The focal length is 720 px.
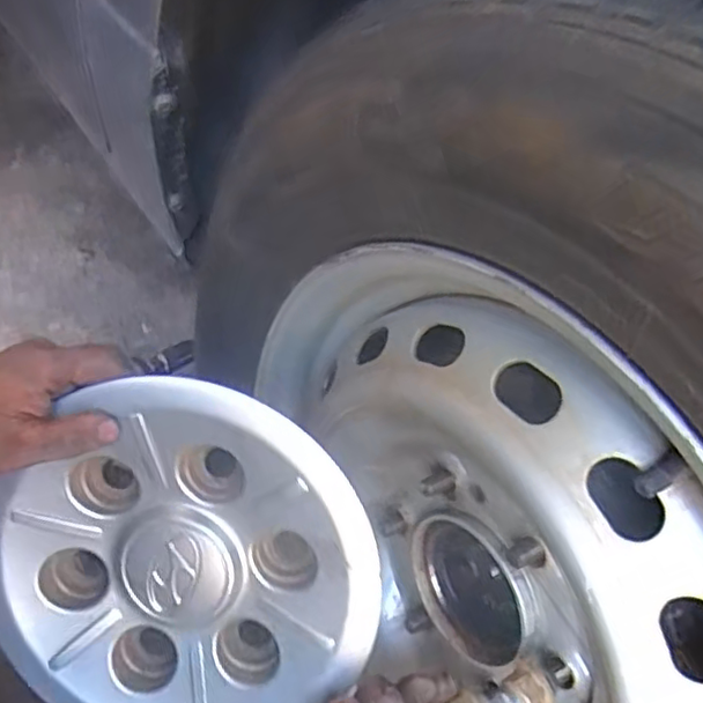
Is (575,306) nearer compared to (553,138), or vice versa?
(553,138)

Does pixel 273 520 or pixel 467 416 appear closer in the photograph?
pixel 467 416

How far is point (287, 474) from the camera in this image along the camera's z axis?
0.420 m

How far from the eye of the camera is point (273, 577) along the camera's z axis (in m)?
0.458

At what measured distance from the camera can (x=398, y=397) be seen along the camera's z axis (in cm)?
40.5

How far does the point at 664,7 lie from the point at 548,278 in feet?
0.340

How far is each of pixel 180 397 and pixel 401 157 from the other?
185 mm

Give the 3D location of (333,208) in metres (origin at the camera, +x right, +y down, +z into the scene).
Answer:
(-0.010, -0.080, 0.403)

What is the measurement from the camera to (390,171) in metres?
0.349

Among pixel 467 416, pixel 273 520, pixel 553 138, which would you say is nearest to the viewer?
pixel 553 138

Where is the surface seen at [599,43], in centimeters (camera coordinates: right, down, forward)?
(8.7, -10.9, 25.9)

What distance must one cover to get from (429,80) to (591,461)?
18.2cm

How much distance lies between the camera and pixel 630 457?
320mm

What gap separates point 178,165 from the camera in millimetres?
624

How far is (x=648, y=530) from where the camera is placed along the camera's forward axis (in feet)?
1.029

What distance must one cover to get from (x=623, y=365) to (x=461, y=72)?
0.135 metres

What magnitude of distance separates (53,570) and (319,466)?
192 millimetres

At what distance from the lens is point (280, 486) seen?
42.4cm

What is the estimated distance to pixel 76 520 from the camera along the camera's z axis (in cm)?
44.7

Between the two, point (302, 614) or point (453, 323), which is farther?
point (302, 614)

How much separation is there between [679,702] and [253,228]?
0.348m

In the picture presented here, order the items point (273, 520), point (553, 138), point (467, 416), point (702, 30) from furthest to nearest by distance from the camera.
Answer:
point (273, 520) > point (467, 416) > point (553, 138) > point (702, 30)

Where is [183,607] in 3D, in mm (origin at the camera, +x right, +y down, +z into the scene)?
(-107, 163, 451)
